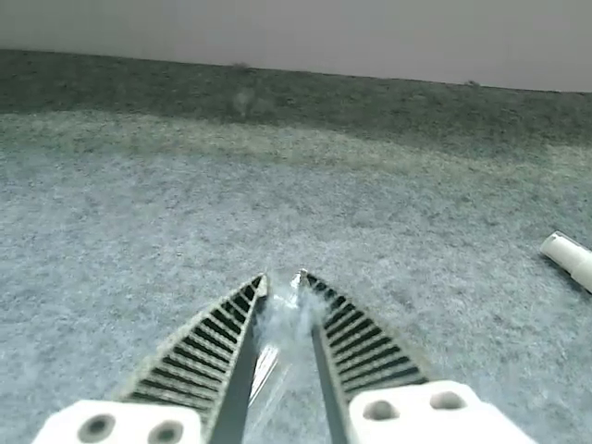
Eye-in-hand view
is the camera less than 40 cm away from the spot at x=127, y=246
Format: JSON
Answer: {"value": true}
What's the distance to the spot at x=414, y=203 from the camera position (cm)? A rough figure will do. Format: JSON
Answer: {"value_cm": 30}
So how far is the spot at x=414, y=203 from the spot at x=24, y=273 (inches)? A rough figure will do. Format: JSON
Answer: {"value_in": 10}
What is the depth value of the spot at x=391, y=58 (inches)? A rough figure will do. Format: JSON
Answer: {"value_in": 17}
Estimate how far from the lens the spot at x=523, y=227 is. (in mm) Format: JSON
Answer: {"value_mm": 294}
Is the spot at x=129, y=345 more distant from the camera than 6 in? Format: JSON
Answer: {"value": true}
